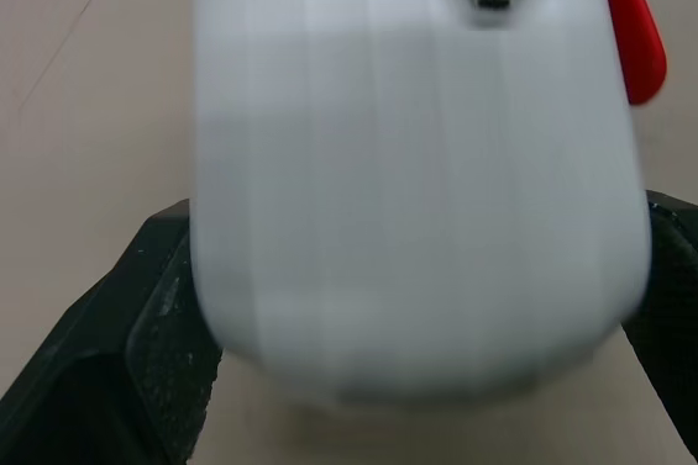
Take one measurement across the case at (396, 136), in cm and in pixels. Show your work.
Actual size: about 6.1 cm
Endpoints: (195, 137), (632, 135)
Apparent size = sqrt((632 - 195)^2 + (137 - 135)^2) = 437 px
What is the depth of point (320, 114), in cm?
6.5
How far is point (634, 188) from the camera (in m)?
0.066
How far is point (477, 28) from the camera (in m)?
0.066
